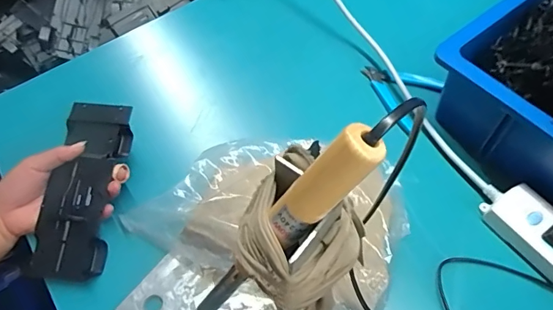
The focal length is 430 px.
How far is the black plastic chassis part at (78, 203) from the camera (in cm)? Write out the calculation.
Opposite edges: (105, 104), (61, 279)
True size ≈ 19.8 cm
Apparent size = sqrt((105 - 61)^2 + (279 - 104)^2) = 180 px
Depth = focal length * true size / apparent size = 430 * 19.8 / 180 = 47.3 cm
